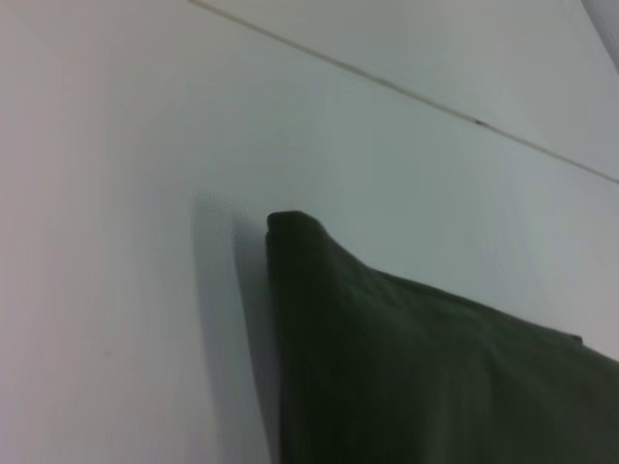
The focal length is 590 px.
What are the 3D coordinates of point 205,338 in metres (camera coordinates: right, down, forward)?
(-0.033, 0.035, 0.201)

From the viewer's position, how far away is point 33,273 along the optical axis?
6.83 inches

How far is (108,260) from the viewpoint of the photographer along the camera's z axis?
7.51 inches

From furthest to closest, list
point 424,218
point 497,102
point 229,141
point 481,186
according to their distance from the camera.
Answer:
point 497,102
point 481,186
point 424,218
point 229,141

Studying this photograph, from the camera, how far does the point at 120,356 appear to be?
179 mm

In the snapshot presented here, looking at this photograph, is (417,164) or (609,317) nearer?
(417,164)

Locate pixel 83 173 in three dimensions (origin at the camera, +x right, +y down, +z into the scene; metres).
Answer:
(-0.074, -0.021, 0.199)

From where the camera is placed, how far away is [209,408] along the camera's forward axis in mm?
191

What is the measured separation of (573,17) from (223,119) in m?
0.675

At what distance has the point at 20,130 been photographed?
0.192 m

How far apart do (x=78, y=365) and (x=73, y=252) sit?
0.118 ft

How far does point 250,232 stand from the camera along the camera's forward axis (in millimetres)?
235

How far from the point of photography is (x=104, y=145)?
210 millimetres

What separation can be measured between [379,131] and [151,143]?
15.2cm

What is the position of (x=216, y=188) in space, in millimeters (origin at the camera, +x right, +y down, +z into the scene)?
(-35, -19, 235)

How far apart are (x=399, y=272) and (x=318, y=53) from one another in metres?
0.134

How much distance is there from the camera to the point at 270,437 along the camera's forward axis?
200 millimetres

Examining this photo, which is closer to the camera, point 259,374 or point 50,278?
point 50,278

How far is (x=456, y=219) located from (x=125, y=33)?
0.204 metres

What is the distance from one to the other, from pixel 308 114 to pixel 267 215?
76 millimetres

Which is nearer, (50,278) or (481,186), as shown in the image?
(50,278)

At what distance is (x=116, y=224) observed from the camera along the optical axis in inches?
7.82

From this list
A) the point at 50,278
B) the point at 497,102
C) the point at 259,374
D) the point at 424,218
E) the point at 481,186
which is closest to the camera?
the point at 50,278
